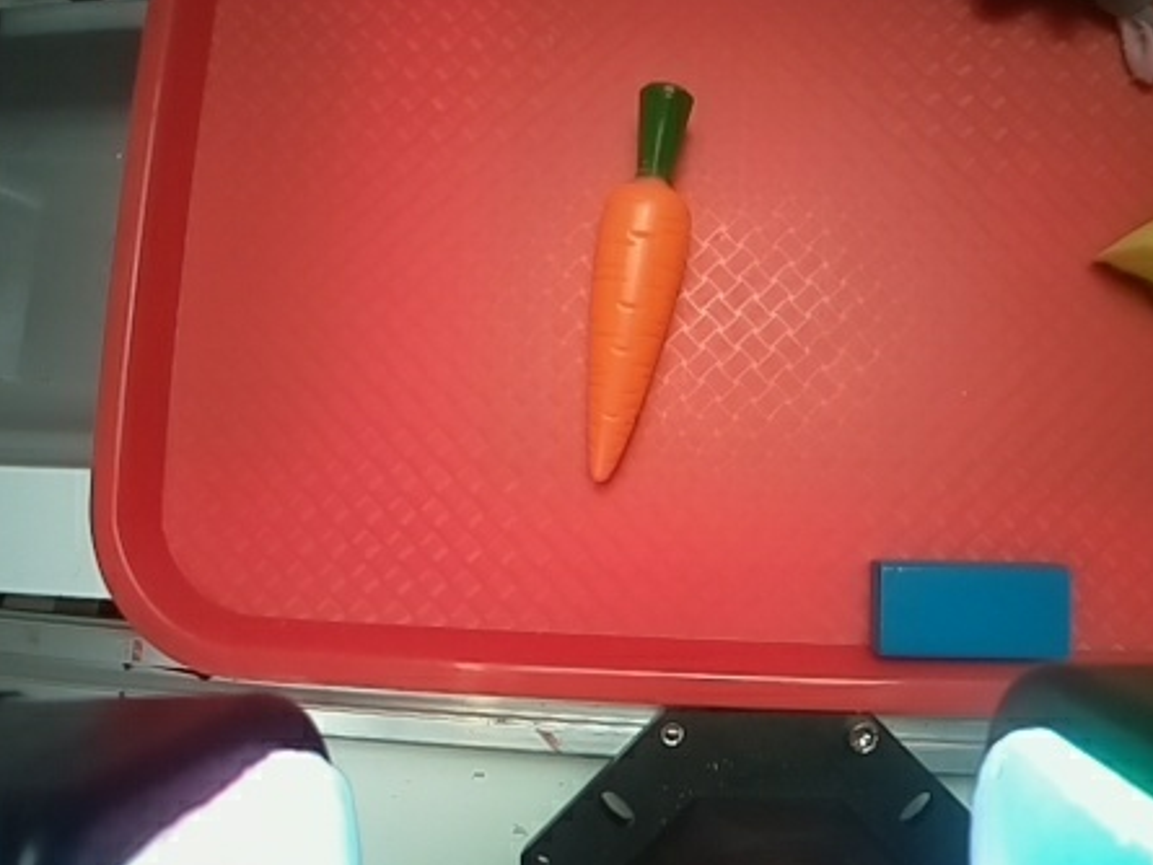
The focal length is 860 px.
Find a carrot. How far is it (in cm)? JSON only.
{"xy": [633, 314], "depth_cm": 28.6}
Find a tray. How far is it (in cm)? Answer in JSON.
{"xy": [369, 558], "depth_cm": 29.4}
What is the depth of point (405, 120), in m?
0.309
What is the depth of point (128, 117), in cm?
31.4
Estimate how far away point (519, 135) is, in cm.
30.7
